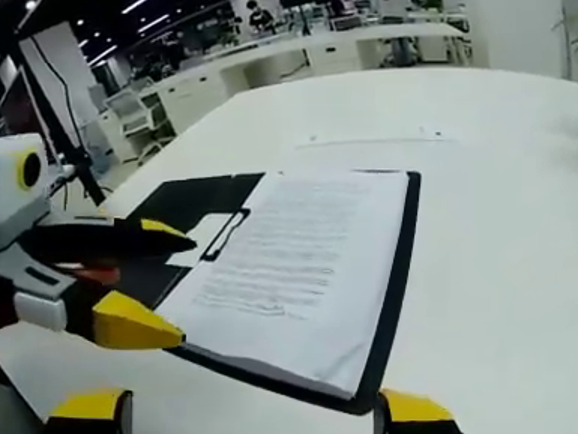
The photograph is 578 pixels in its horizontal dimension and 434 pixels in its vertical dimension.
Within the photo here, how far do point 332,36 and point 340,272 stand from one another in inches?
105.95

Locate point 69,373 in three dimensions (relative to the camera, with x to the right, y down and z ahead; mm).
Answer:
(-247, 173, 265)

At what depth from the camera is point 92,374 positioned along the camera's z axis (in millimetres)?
259

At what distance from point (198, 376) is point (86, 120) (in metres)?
4.430

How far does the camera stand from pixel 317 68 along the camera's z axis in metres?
2.283

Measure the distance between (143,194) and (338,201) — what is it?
431mm

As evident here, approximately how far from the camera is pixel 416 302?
0.251 meters

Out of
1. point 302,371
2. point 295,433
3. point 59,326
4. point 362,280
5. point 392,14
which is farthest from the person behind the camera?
point 392,14

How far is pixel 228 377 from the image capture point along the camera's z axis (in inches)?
9.19

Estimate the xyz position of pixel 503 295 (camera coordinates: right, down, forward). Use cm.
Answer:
(19.2, 6.0, 22.8)

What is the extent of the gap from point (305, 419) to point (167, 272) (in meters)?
0.251

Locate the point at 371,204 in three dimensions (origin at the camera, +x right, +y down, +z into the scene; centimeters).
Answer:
(9.5, -1.5, 35.9)

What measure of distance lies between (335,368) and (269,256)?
0.491 ft

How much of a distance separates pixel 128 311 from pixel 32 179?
0.110m

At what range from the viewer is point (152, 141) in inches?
129.67

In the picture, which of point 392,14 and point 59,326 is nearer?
point 59,326

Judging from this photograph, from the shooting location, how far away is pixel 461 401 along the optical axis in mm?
170

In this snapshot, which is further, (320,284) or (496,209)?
(496,209)

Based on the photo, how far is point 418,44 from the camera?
404.4 cm

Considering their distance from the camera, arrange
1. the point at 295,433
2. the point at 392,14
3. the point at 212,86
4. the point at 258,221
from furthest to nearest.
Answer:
the point at 392,14
the point at 212,86
the point at 258,221
the point at 295,433

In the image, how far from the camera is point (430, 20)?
12.517 feet

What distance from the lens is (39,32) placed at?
296.3 cm

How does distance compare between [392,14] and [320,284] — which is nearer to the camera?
[320,284]
